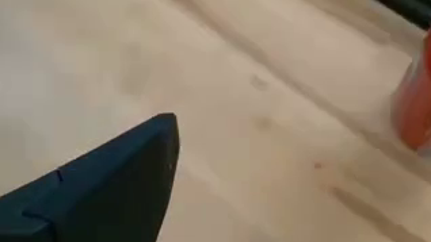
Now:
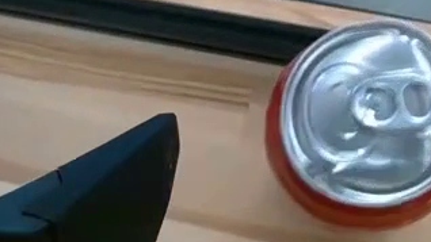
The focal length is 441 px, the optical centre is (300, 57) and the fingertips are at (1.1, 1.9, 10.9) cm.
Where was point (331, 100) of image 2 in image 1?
out of view
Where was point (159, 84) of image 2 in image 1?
[329, 6]
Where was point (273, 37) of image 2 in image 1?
[423, 2]
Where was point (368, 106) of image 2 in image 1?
out of view
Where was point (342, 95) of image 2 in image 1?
out of view
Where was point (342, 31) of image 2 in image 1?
out of view
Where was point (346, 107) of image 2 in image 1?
out of view
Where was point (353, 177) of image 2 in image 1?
out of view
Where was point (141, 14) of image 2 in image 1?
out of view
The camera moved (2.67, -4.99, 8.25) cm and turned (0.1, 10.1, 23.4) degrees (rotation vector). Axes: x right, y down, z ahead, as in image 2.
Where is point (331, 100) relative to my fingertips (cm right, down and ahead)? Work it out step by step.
Same point in image 1: out of view, so can't triangulate
Estimated depth ≈ 12.4 cm
Right of the camera = (x - centre x) · depth / focal length = (331 - 300) · 12.4 / 441 = 0.9 cm
Down from the camera = (y - centre y) · depth / focal length = (100 - 57) · 12.4 / 441 = 1.2 cm
Offset = (right, down, depth) - fingertips = (0.9, 1.2, 12.4) - (1.1, 1.9, 10.9) = (-0.2, -0.7, 1.5) cm
Would closing now pinch that exact spot? no
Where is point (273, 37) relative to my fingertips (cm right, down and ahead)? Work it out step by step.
Same point in image 1: (423, 2)
Lens distortion: small
Without the rotation = (423, 2) rotated by (-0.1, -10.1, -23.4) degrees = (314, -23)
Shift in y = -23 - 37 = -60 px
Pixels from centre = -23 - 57 = -80 px
Depth = (focal length · move down - pixels from centre · move ahead) / shift = (441 · (-4.99) - (-80) · 8.25) / (-60) = (-2200.59 - (-660)) / (-60) = -1540.59 / (-60) = 25.7 cm
Right of the camera = (x - centre x) · depth / focal length = (273 - 300) · 25.7 / 441 = -1.6 cm
Down from the camera = (y - centre y) · depth / focal length = (37 - 57) · 25.7 / 441 = -1.2 cm
Offset = (right, down, depth) - fingertips = (-1.6, -1.2, 25.7) - (1.1, 1.9, 10.9) = (-2.7, -3.1, 14.8) cm
Would closing now pinch that exact spot? no
